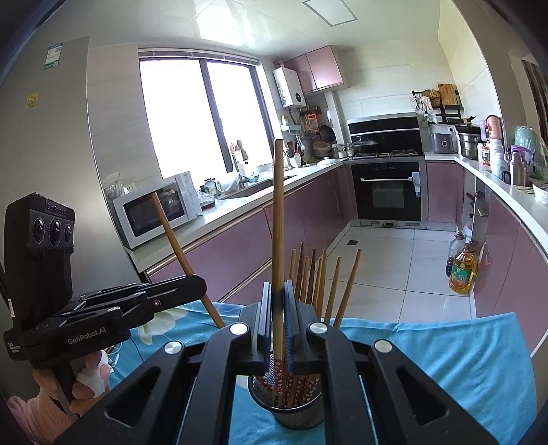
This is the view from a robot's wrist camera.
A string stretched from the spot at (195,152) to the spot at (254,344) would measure 1.77 metres.
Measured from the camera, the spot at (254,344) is 0.07 metres away.
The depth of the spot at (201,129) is 1.57 metres.
